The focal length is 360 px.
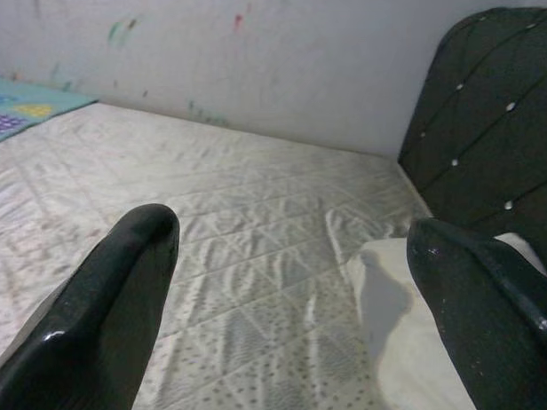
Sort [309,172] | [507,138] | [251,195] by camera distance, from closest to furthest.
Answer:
[507,138]
[251,195]
[309,172]

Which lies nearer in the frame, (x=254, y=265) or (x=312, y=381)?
(x=312, y=381)

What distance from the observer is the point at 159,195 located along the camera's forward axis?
91.9cm

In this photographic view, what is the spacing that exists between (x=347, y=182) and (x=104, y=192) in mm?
740

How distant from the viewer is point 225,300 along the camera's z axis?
2.128ft

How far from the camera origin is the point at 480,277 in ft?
0.229

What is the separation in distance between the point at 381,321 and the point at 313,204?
1.702 ft

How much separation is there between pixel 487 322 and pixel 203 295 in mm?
620

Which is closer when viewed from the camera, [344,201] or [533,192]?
[533,192]

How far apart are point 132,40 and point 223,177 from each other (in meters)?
0.754

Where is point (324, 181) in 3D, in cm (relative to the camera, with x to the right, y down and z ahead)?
(16.8, -7.7, 118.4)

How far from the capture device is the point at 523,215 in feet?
2.387

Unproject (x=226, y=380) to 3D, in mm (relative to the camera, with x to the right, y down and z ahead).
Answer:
(-66, 251, 513)

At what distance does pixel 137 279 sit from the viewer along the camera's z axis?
0.238ft

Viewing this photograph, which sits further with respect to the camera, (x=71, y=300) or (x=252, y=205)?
(x=252, y=205)

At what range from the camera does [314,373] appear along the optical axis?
0.555 metres

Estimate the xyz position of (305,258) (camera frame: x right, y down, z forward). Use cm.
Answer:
(7.1, 12.0, 80.7)

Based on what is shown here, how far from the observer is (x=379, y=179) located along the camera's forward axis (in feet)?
4.173

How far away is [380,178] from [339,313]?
71.2 cm

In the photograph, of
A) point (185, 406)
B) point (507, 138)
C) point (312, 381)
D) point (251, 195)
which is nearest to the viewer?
point (185, 406)

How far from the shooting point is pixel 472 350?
73 mm

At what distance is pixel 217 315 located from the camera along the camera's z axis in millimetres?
614

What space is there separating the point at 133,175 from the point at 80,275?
98.9cm
